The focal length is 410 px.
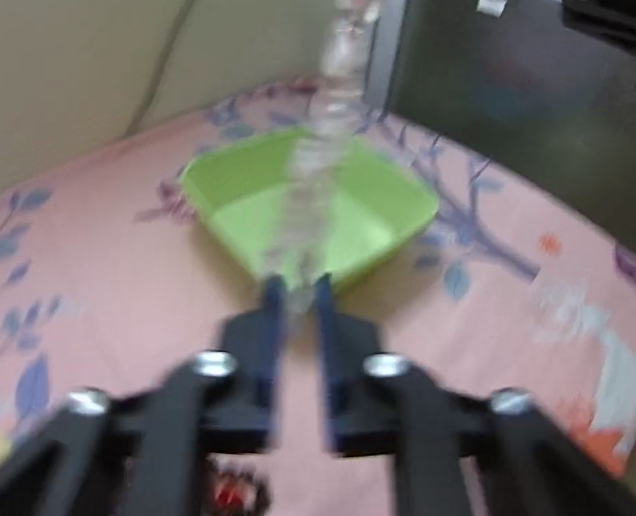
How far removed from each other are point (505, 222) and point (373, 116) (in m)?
0.250

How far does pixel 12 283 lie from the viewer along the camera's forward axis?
27.9cm

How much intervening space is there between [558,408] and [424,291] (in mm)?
155

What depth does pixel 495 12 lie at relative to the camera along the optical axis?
45.7cm

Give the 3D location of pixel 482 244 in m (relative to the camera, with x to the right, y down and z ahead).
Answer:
(0.164, -0.009, 0.386)

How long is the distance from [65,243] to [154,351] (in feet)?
0.483

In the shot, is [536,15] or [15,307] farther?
[536,15]

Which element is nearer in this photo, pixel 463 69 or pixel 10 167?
pixel 10 167

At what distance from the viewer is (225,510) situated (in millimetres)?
200

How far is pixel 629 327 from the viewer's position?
334mm

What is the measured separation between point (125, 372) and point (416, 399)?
0.237m

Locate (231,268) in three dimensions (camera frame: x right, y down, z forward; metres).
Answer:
(-0.071, 0.009, 0.331)

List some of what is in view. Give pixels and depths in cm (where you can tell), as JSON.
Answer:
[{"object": "green tray", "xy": [395, 176], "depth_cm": 35.8}, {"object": "red stone", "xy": [234, 501], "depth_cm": 20.5}, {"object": "glass door", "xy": [521, 103]}]

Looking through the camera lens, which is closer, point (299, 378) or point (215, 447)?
point (215, 447)

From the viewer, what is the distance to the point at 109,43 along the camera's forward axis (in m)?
0.334

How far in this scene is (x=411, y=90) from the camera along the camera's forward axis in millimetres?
623

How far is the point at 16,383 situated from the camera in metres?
0.223

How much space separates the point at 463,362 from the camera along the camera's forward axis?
294mm
